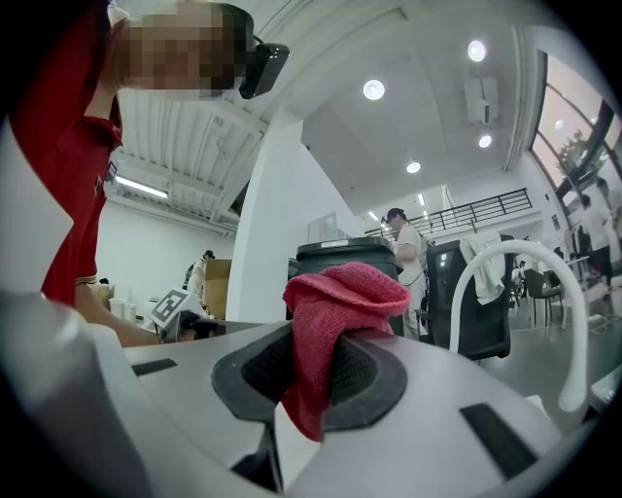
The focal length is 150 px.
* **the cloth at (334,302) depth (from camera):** 0.09m
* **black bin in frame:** yes
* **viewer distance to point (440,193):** 4.26m
